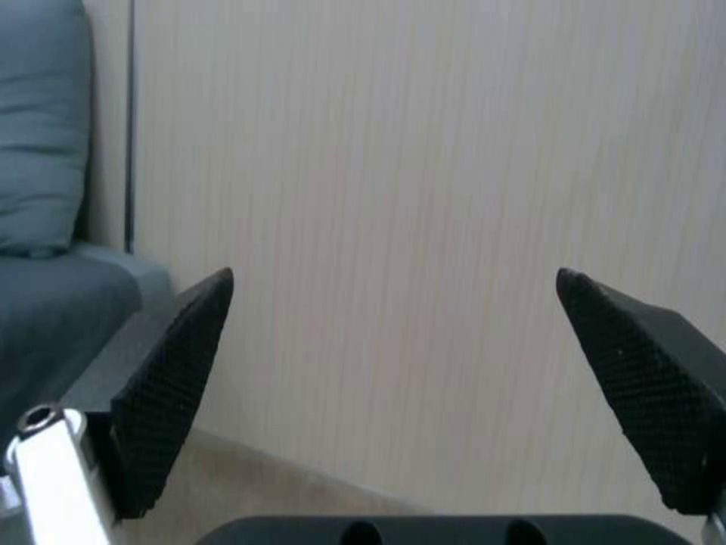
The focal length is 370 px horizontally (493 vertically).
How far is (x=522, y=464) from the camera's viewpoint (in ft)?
2.189

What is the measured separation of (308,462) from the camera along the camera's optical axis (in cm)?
80.0

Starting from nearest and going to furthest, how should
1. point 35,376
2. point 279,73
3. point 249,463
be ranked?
1. point 35,376
2. point 279,73
3. point 249,463

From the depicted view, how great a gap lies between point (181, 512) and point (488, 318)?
0.616 m

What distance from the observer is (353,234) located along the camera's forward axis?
685 millimetres

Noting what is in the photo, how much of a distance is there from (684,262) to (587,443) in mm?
263

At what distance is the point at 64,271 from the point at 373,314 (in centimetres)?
54.9

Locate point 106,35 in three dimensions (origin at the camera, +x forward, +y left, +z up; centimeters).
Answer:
(76.3, 54.1, 37.4)

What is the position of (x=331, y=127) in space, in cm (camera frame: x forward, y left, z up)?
(66.4, 6.0, 19.8)

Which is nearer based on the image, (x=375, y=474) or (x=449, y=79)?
(x=449, y=79)

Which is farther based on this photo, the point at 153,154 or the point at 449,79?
the point at 153,154

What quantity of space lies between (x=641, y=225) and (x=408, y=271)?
1.189 ft

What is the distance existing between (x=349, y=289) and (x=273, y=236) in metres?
0.173

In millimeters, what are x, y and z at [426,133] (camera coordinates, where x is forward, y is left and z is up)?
(620, -103, 177)

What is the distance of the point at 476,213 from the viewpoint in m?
0.619

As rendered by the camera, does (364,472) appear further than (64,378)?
Yes

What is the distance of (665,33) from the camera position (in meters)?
0.510

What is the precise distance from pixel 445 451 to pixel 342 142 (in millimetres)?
476

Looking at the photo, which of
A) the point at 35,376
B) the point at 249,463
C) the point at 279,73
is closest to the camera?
the point at 35,376

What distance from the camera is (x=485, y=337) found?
0.649m

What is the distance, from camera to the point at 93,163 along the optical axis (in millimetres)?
815

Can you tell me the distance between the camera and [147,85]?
0.757m

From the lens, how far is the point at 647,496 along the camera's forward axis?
61.8 centimetres
